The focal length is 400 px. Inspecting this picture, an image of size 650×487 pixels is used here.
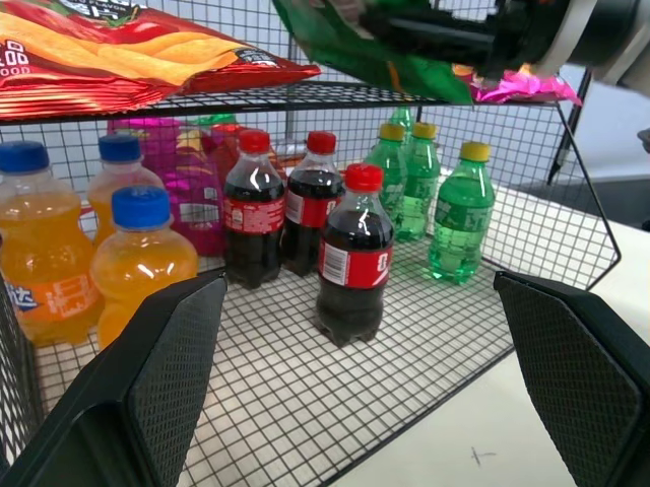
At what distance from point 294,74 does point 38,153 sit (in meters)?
0.208

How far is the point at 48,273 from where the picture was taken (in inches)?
11.13

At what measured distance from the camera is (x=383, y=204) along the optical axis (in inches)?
18.06

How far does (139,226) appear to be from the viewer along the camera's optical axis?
8.06 inches

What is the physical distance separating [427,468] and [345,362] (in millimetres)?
103

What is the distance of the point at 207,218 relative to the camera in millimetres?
443

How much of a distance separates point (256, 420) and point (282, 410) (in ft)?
0.065

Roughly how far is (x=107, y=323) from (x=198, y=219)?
0.737 ft

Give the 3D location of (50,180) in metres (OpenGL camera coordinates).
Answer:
(-0.196, 0.049, -0.282)

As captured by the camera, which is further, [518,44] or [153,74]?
[518,44]

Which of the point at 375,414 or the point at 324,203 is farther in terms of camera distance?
the point at 324,203

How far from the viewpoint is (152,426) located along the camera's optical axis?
0.062 m

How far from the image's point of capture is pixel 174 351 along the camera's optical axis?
0.071 meters

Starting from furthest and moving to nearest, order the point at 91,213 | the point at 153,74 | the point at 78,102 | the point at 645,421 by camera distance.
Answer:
the point at 91,213 → the point at 153,74 → the point at 78,102 → the point at 645,421

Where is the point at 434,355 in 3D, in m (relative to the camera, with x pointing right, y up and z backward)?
(0.095, -0.094, -0.346)

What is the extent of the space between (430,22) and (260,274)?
26.6 centimetres

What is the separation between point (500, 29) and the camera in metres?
0.207

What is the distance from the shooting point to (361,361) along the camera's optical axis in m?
0.332

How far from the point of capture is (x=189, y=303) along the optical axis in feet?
0.259

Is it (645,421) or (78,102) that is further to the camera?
(78,102)

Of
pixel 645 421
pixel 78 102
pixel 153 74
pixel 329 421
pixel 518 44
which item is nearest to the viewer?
pixel 645 421

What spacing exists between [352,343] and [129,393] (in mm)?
307

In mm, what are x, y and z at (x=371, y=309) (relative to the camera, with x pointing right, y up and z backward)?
(38, -51, -330)
